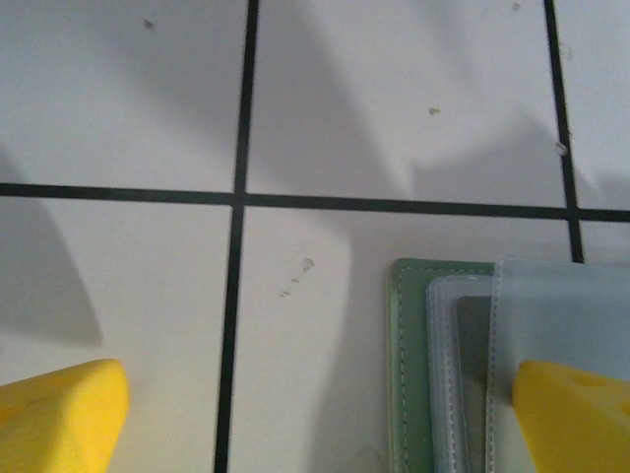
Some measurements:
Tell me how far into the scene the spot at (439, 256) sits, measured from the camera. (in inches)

4.4 in, roughly.

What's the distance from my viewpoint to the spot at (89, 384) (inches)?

Roughly 3.1 in from the viewpoint.

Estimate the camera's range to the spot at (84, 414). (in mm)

Looks like 79 mm.

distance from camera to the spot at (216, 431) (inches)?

3.9 in, roughly.

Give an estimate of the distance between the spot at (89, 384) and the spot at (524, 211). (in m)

Around 0.122 m, point to point.

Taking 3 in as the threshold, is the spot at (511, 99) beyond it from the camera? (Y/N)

Y

